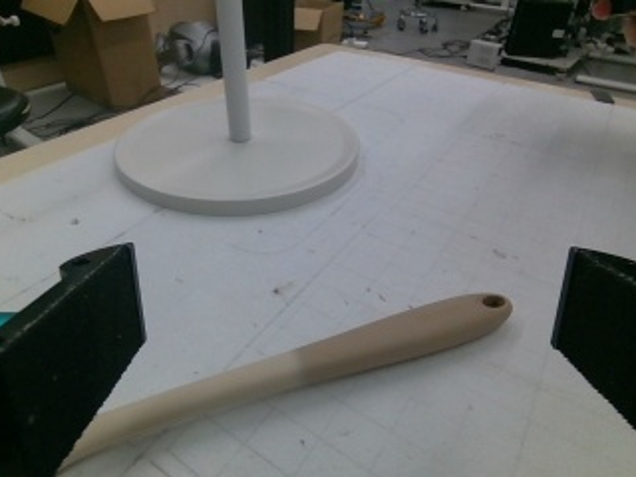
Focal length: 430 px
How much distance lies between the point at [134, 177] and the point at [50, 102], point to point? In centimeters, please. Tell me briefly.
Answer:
Around 228.8 centimetres.
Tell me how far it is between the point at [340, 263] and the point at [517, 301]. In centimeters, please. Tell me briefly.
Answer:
Estimated: 10.3 centimetres.
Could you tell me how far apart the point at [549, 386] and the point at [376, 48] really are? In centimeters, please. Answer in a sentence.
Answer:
The distance is about 324.6 centimetres.
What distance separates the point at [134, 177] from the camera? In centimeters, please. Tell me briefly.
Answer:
About 31.7 centimetres from the camera.
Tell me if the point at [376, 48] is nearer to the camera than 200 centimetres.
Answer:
Nope.
